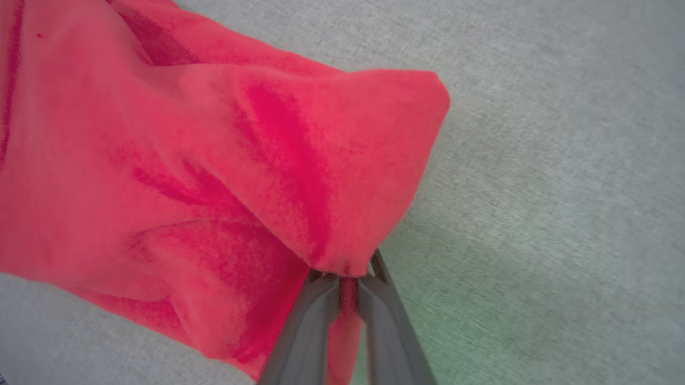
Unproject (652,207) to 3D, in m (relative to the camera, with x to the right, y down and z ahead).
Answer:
(0.150, 0.007, 0.123)

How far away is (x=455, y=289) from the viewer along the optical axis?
124 mm

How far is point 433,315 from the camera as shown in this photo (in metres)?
0.123

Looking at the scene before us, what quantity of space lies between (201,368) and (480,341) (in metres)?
0.133

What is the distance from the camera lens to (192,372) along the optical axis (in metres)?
0.133

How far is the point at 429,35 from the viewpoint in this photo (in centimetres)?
15.4

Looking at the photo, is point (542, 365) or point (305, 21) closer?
point (542, 365)

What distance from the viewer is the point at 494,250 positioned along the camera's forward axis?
12.5 centimetres

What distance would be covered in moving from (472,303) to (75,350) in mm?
217

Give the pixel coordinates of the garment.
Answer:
(214, 160)

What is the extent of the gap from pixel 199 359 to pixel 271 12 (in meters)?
0.197

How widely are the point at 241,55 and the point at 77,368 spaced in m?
0.198

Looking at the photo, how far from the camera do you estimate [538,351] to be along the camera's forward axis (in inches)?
4.56

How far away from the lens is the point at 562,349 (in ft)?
0.377

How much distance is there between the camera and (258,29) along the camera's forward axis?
0.163 m

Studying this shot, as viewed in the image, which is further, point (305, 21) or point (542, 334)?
point (305, 21)

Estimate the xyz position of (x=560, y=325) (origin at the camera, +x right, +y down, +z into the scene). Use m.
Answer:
(0.097, 0.059, 0.117)
